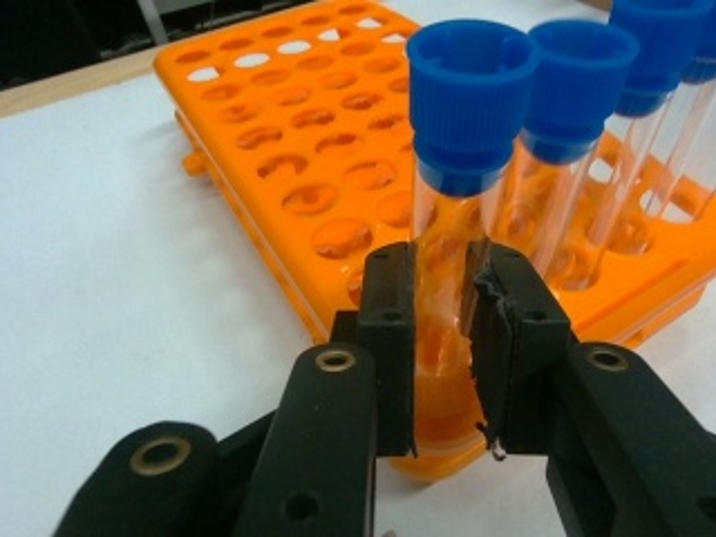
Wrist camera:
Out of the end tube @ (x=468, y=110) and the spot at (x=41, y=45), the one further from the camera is the spot at (x=41, y=45).
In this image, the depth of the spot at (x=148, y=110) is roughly 314 millimeters.
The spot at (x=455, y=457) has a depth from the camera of 113 millimeters.
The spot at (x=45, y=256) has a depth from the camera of 232 millimeters.
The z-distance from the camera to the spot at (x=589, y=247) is 125 millimeters.
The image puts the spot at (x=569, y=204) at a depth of 83 millimeters.
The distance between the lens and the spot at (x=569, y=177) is 79 millimeters.
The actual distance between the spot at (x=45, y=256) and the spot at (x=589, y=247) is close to 230 millimeters.
